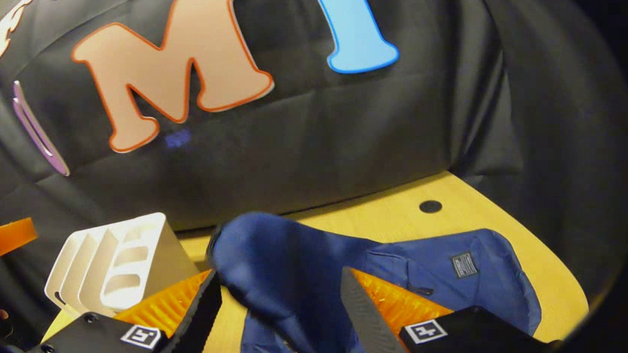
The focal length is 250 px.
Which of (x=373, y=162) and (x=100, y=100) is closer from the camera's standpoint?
(x=100, y=100)

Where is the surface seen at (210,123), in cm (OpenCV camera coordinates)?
(-19.3, -11.4, 41.3)

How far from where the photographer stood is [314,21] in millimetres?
384

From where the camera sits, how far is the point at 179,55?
0.34 meters

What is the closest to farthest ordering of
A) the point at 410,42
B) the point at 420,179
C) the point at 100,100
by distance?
the point at 100,100 < the point at 410,42 < the point at 420,179

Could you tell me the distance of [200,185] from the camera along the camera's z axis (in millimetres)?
473

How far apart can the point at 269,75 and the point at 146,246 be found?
1.380 feet

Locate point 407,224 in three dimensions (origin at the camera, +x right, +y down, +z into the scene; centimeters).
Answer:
(20.2, 11.5, 47.9)

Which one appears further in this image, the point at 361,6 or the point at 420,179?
the point at 420,179

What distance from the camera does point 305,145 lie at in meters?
0.48

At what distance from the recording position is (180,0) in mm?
282

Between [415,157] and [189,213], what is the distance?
57.1cm

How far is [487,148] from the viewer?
57.8cm

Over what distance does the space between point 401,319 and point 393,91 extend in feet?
1.62

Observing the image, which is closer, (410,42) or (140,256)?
(140,256)

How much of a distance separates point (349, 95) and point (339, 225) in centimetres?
31.4

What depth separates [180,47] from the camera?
0.33m

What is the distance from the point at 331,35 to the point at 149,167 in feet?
1.60

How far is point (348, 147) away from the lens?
505mm

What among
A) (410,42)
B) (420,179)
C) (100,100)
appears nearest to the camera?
(100,100)

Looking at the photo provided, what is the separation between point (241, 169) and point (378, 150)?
0.30 meters

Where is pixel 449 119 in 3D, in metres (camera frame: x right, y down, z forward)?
(0.354, -0.161, 0.536)

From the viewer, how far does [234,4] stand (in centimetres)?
32.5
